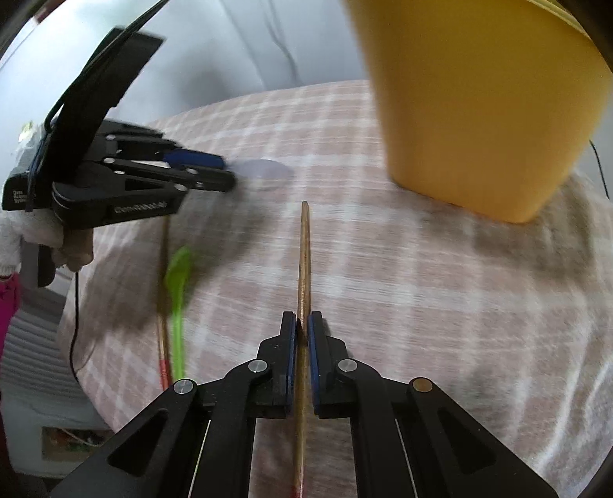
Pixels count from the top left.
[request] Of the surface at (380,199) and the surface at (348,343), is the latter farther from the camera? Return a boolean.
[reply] False
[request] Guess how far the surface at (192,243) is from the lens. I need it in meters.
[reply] Judging by eye, the surface at (192,243) is 0.176 metres from the camera.
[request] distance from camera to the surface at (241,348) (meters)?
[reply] The surface at (241,348) appears at a camera distance of 0.129 metres.
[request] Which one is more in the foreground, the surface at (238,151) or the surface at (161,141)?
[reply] For the surface at (238,151) versus the surface at (161,141), closer to the camera is the surface at (161,141).
